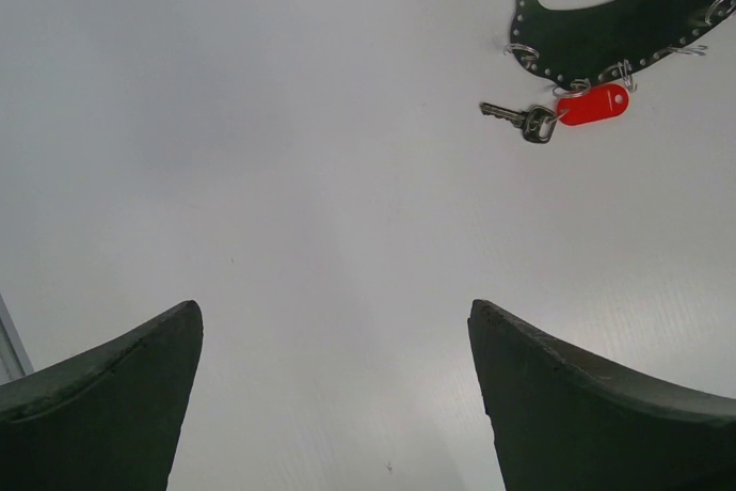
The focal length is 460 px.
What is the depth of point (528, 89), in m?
0.32
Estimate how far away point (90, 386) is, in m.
0.08
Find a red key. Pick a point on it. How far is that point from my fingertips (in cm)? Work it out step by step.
Where the fingertips would meet: at (334, 309), depth ≈ 14.9 cm
Red key: at (602, 104), depth ≈ 31.2 cm
Ahead = object depth - fingertip depth = 31.2 - 14.9 = 16.3 cm
Right of the fingertips ≈ 18.2 cm
Down from the fingertips ≈ -12.1 cm
Distance = √(ahead² + right² + down²) = √(16.3² + 18.2² + (-12.1)²) = 27.3 cm
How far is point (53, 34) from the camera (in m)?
0.33
